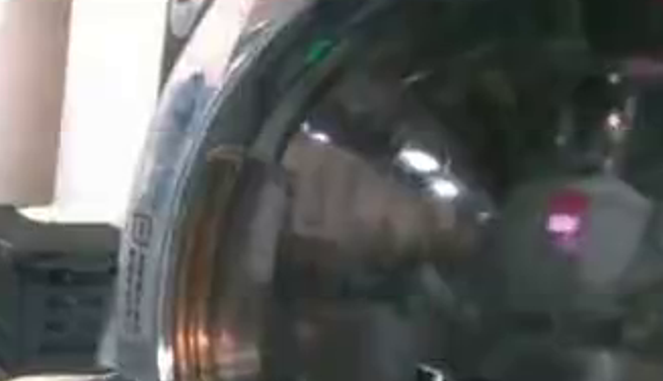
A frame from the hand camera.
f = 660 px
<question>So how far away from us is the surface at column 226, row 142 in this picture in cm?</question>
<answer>41.8 cm.</answer>
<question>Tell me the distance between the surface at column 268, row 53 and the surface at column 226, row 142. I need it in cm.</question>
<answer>6.5 cm.</answer>
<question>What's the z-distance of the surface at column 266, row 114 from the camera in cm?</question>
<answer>42.2 cm.</answer>
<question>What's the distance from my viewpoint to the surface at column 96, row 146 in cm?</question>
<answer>195.9 cm.</answer>
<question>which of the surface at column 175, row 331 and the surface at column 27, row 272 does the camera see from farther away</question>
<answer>The surface at column 27, row 272.</answer>
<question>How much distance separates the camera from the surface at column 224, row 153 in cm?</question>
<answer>42.1 cm.</answer>
